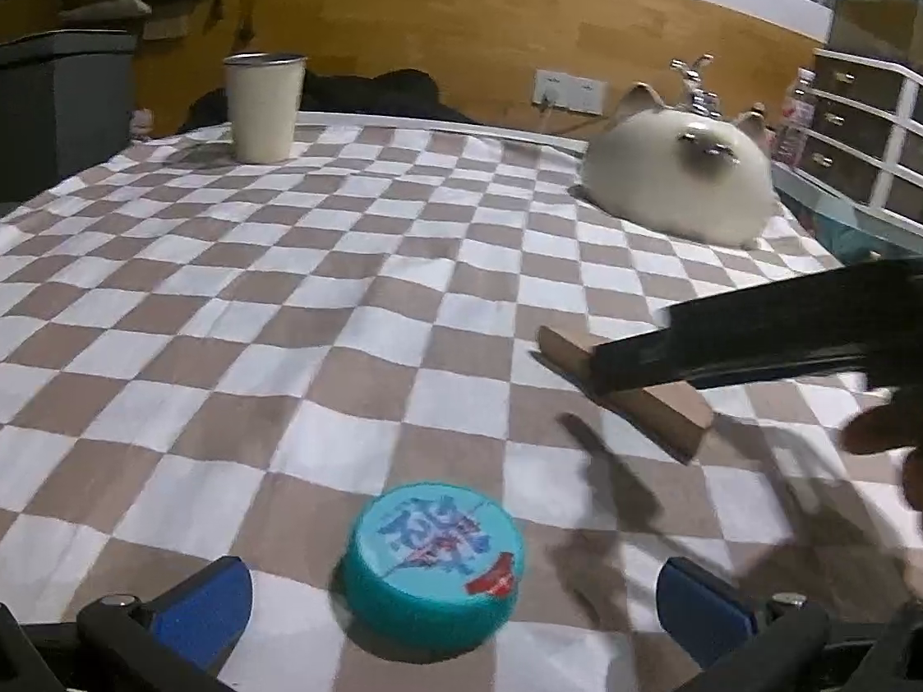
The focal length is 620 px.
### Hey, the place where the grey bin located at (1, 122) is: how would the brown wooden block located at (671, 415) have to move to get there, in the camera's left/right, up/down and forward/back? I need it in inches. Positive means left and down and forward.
[42.9, -26.0, 28.9]

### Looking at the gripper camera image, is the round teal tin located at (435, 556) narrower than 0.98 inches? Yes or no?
No

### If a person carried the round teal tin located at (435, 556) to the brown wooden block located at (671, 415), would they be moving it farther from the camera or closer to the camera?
farther

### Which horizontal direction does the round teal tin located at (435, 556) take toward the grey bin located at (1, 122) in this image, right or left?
left

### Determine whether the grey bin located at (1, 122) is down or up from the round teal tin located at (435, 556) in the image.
up

